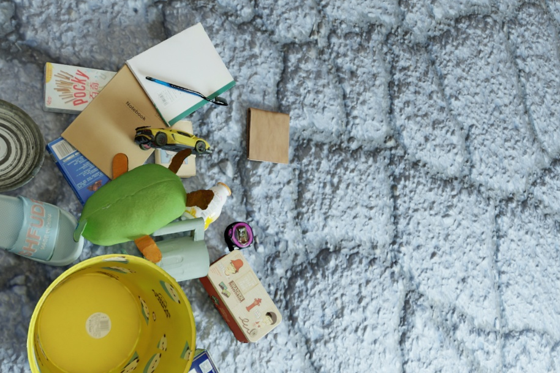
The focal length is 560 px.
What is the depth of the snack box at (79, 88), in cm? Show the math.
Edge pixels: (44, 73), (115, 73)
Physical size parallel to the image plane ≈ 13.2 cm
Size in the image = 115 - 44 = 71 px
Distance from the camera = focal length * physical size / size in the image = 560 * 13.2 / 71 = 104.1 cm
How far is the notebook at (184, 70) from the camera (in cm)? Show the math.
Edge pixels: (146, 94), (217, 52)
Physical size parallel to the image plane ≈ 16.6 cm
Size in the image = sqrt((217 - 146)^2 + (94 - 52)^2) = 82 px
Distance from the camera = focal length * physical size / size in the image = 560 * 16.6 / 82 = 113.4 cm
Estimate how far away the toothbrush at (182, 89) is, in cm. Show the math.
Edge pixels: (145, 77), (234, 82)
Physical size parallel to the image plane ≈ 17.6 cm
Size in the image = sqrt((234 - 145)^2 + (82 - 77)^2) = 89 px
Distance from the camera = focal length * physical size / size in the image = 560 * 17.6 / 89 = 110.7 cm
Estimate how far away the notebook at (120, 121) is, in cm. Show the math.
Edge pixels: (148, 95), (88, 159)
Physical size parallel to the image plane ≈ 16.4 cm
Size in the image = sqrt((148 - 88)^2 + (159 - 95)^2) = 88 px
Distance from the camera = focal length * physical size / size in the image = 560 * 16.4 / 88 = 104.4 cm
